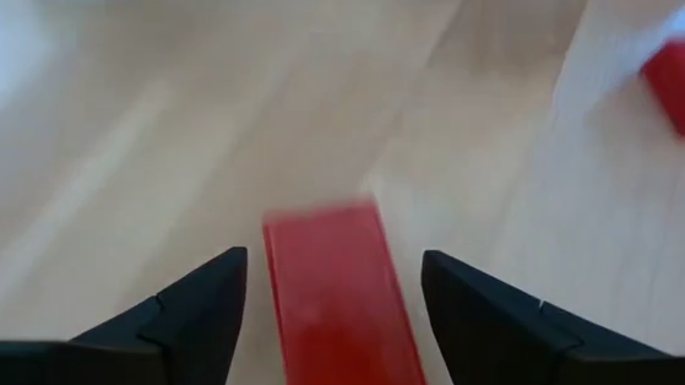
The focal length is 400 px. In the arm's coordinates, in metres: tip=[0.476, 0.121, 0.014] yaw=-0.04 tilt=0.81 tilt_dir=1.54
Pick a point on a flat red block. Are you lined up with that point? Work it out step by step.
Flat red block: pixel (340, 309)
Going straight down, the gripper lands at: (331, 270)
Offset right in the picture ≈ 0.002 m
Offset up in the picture ≈ -0.011 m
Picture right, in the arm's axes = (cos(yaw), sin(yaw)) = (cos(-0.04), sin(-0.04)) = (0.999, -0.040)
Picture up, in the arm's axes = (-sin(yaw), cos(yaw)) = (0.040, 0.999)
Move = offset right × picture right + offset up × picture up = 0.002 × (0.999, -0.040) + (-0.011) × (0.040, 0.999) = (0.002, -0.011) m
Goal = tip + move = (0.476, 0.121) + (0.002, -0.011) = (0.478, 0.110) m
Distance to move = √(0.002² + (-0.011)²) = 0.011 m
Lined up (within 0.02 m)? 0.011 < 0.02, so yes
